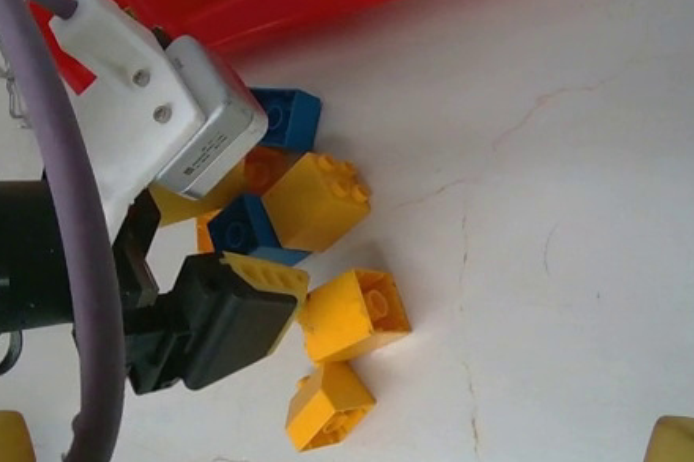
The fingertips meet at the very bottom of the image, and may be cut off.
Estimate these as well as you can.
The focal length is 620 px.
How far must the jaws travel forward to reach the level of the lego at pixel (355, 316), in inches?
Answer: About 6.2 inches
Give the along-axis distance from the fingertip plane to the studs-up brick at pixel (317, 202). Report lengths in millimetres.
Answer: About 200 millimetres
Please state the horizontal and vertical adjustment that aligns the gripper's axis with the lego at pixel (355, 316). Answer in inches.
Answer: 0.3 inches to the right and 3.5 inches down
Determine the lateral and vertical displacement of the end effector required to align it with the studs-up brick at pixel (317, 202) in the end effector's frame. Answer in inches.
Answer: 0.4 inches to the left and 2.1 inches down
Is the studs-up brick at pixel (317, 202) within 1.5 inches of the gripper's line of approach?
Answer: No
